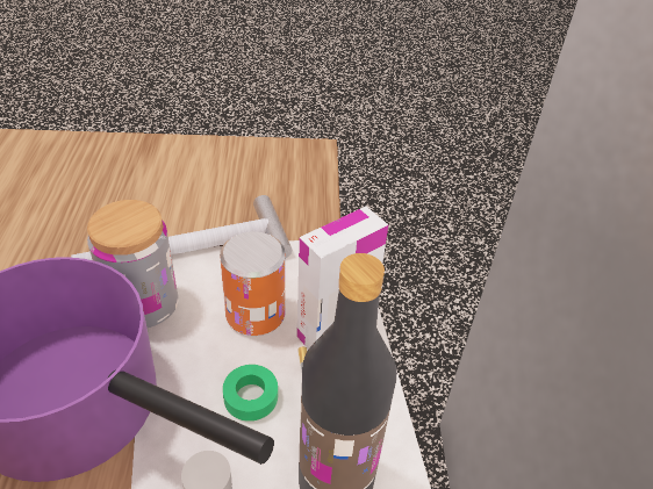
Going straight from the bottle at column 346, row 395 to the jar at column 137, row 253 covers 315 millimeters.
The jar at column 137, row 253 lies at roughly 666 millimeters from the camera.
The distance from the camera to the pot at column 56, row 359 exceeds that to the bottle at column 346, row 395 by 240 millimeters.
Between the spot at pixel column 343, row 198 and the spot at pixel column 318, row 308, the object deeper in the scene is the spot at pixel column 343, row 198.
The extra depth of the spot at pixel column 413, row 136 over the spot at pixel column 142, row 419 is 2139 millimeters.
